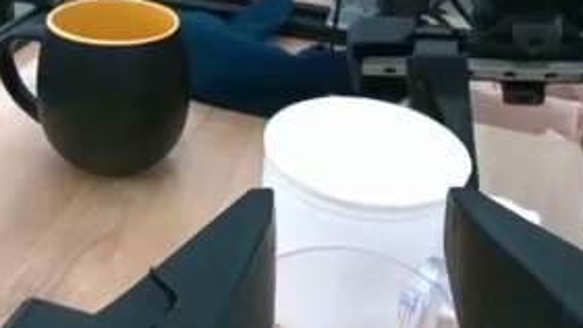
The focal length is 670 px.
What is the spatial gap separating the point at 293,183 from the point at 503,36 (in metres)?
0.148

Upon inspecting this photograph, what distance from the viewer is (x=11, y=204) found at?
45.2cm

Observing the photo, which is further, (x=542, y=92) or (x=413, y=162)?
(x=542, y=92)

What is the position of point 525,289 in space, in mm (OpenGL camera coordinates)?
(26, -14, -77)

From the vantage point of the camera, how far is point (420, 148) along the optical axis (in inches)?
11.15

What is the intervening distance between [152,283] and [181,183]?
1.397 feet

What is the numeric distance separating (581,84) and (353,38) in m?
0.118

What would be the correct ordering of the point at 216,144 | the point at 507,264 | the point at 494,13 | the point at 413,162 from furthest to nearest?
the point at 216,144 > the point at 494,13 > the point at 413,162 > the point at 507,264

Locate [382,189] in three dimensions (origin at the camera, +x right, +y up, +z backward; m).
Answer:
(0.035, -0.010, -0.259)

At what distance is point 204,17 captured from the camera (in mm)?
657

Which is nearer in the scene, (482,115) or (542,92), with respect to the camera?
(542,92)

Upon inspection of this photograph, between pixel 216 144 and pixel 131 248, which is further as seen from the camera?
pixel 216 144

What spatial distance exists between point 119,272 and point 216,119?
0.206m

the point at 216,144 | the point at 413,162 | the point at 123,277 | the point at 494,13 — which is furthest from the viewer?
the point at 216,144

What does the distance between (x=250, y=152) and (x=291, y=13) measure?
0.297 meters

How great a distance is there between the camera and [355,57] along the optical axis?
0.341 meters

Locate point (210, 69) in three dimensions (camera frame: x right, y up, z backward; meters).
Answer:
(-0.072, 0.085, -0.597)

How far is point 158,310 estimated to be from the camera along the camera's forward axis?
68 mm

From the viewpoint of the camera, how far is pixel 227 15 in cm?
77.9

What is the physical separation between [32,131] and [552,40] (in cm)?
39.5

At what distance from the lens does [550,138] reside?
51.4cm

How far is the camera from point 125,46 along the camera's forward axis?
0.420m

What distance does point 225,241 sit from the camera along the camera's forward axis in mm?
85
